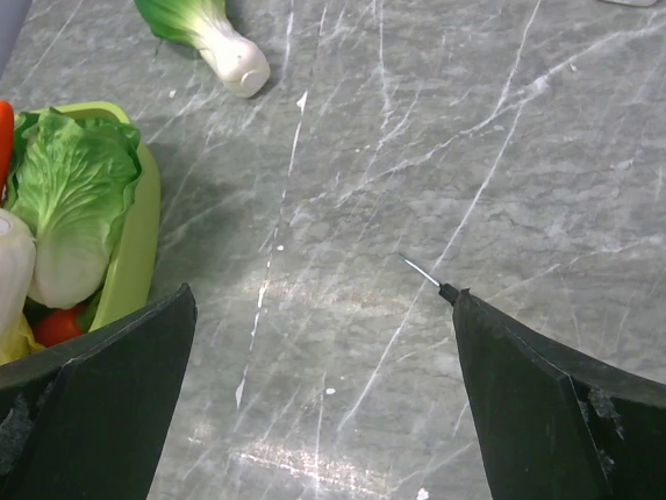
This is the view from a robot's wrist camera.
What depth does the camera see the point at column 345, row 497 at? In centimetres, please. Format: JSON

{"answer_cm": 36.5}

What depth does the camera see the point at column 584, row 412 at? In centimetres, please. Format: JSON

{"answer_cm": 7.1}

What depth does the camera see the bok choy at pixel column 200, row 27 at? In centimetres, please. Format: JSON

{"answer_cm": 49.1}

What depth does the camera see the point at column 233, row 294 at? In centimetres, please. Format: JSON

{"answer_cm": 44.8}

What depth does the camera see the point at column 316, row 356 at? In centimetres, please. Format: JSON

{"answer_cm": 40.5}

